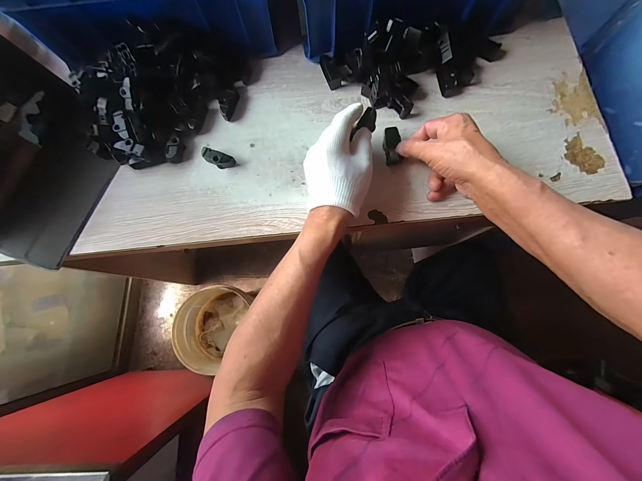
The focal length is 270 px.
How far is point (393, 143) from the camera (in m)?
0.375
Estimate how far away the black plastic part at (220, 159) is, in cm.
38.5
